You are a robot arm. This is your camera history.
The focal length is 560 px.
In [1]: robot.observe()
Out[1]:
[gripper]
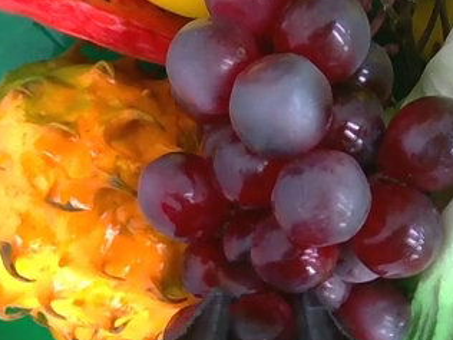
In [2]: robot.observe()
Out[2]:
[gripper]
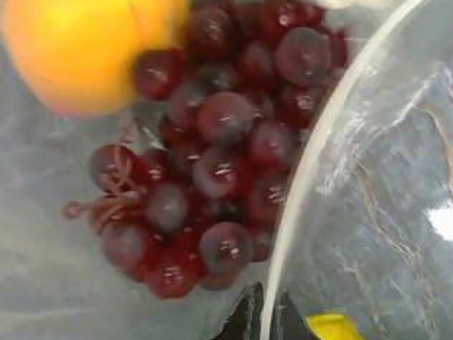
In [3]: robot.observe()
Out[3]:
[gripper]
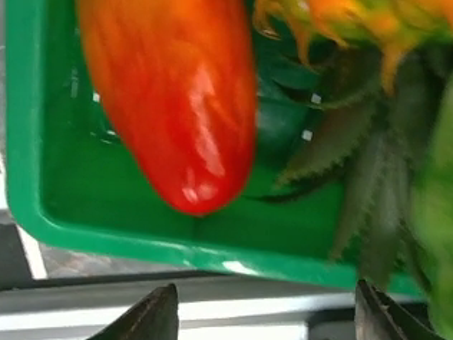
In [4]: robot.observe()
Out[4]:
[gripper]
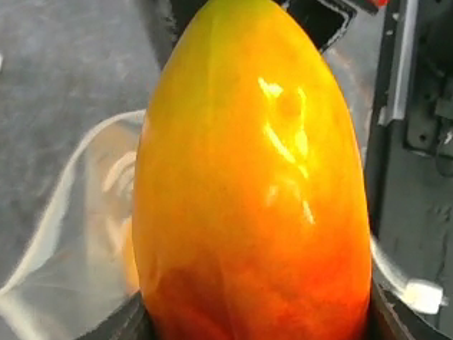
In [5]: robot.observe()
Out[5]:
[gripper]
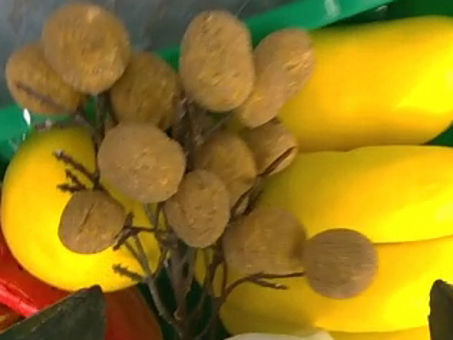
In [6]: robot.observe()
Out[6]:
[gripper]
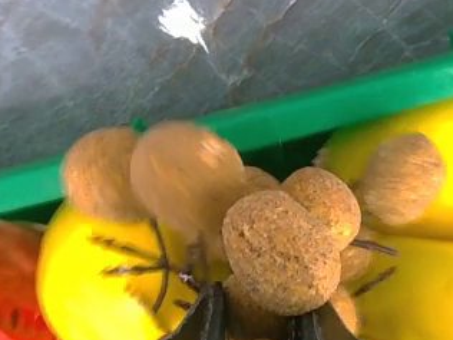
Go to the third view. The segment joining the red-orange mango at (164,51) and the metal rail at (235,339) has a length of 18 cm.
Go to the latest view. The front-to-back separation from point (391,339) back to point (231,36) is 5 cm.
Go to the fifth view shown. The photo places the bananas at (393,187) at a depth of 20 cm.
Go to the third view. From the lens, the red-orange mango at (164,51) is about 17 cm away.
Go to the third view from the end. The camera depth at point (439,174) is 49 cm.
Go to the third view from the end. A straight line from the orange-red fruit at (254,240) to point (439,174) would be 43 cm long.
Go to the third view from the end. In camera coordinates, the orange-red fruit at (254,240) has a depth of 10 cm.
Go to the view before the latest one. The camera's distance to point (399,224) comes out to 20 cm.
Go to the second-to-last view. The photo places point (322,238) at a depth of 18 cm.
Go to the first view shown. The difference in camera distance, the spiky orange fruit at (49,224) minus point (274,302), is 4 cm.
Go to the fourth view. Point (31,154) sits 45 cm from the camera.
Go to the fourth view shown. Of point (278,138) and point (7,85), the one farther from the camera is point (7,85).
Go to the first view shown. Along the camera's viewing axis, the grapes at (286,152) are 11 cm out.
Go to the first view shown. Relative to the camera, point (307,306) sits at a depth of 12 cm.
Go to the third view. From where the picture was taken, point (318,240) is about 21 cm away.
